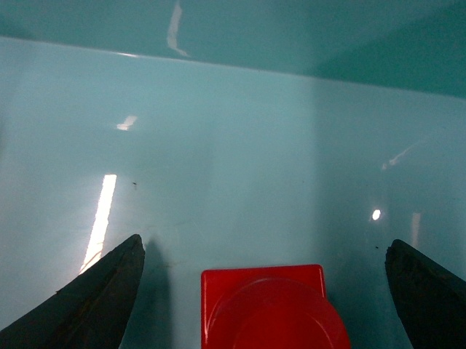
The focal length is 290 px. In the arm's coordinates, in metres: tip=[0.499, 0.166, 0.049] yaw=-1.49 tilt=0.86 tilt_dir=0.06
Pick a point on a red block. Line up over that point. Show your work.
Red block: pixel (266, 310)
Where the gripper would land: (263, 249)
Error right in the picture ≈ -0.002 m
Error up in the picture ≈ -0.018 m
Picture right, in the arm's axes = (cos(yaw), sin(yaw)) = (cos(-1.49), sin(-1.49)) = (0.081, -0.997)
Picture up, in the arm's axes = (-sin(yaw), cos(yaw)) = (0.997, 0.081)
Move = error right × picture right + error up × picture up = -0.002 × (0.081, -0.997) + (-0.018) × (0.997, 0.081) = (-0.018, 0.001) m
Target = tip + move = (0.499, 0.166) + (-0.018, 0.001) = (0.481, 0.167) m
Length of the move = √((-0.018)² + 0.001²) = 0.018 m
Already lined up (within 0.02 m)? 0.018 < 0.02, so yes
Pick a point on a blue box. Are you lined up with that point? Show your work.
Blue box: pixel (234, 146)
Where the gripper would land: (263, 249)
Error right in the picture ≈ -0.011 m
Error up in the picture ≈ 0.040 m
Picture right, in the arm's axes = (cos(yaw), sin(yaw)) = (cos(-1.49), sin(-1.49)) = (0.081, -0.997)
Picture up, in the arm's axes = (-sin(yaw), cos(yaw)) = (0.997, 0.081)
Move = error right × picture right + error up × picture up = -0.011 × (0.081, -0.997) + 0.040 × (0.997, 0.081) = (0.039, 0.014) m
Target = tip + move = (0.499, 0.166) + (0.039, 0.014) = (0.538, 0.180) m
Length of the move = √(0.039² + 0.014²) = 0.041 m
Lined up (within 0.02 m)? 0.041 ≥ 0.02, so no
